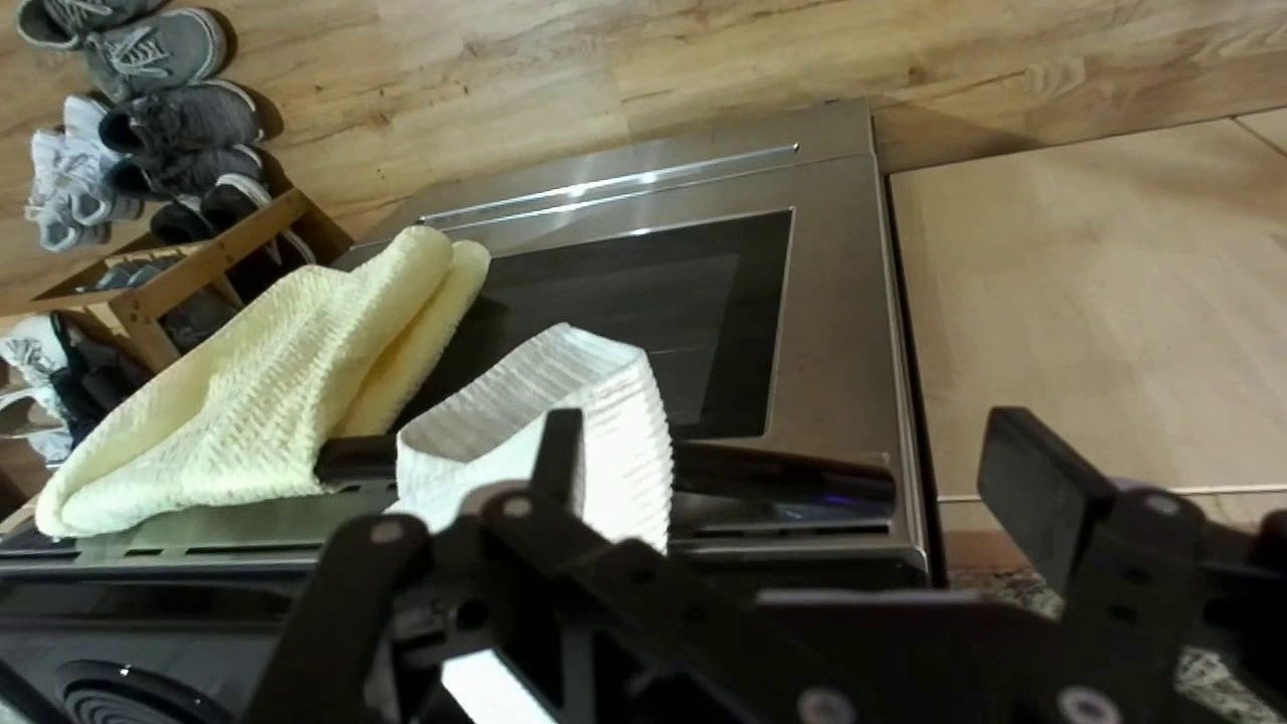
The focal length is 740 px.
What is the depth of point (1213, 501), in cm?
46.7
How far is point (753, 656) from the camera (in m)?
0.076
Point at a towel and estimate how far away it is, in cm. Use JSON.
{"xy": [315, 365], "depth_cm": 56.3}
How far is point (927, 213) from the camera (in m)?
0.924
